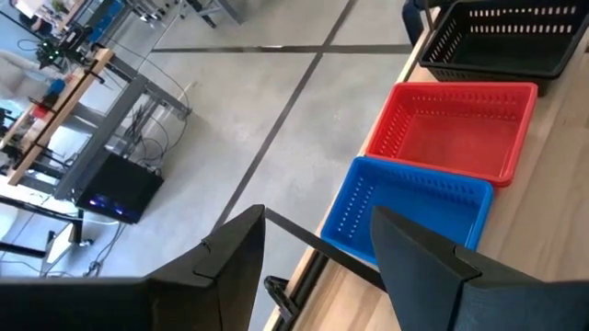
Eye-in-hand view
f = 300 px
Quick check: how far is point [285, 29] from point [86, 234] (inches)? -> Straight line: 120.0 in.
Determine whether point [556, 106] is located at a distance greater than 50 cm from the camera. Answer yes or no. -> no
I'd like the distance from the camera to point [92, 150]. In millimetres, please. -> Roughly 2782 mm.
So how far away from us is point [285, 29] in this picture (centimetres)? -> Roughly 290.1 cm from the viewpoint.
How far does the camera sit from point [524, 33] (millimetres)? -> Roughly 406 mm from the viewpoint.
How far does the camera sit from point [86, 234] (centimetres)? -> The depth is 323.0 cm.
